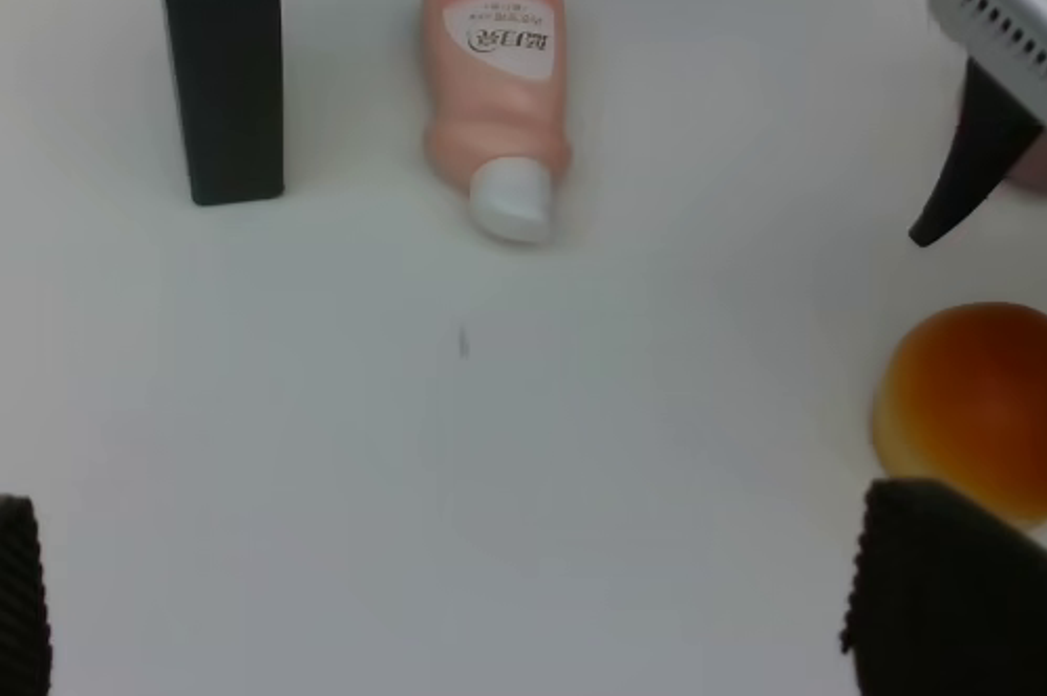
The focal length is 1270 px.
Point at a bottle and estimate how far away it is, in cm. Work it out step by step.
Position in the image: (494, 15)
Endpoints: (436, 105), (563, 101)
Size in the image = √((563 - 436)² + (105 - 101)²) = 127 px
True size ≈ 4.5 cm
Depth = focal length · true size / size in the image = 1270 · 4.5 / 127 = 45.0 cm
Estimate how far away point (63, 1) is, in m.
0.498
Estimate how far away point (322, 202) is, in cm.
45.2
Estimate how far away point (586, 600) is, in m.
0.375
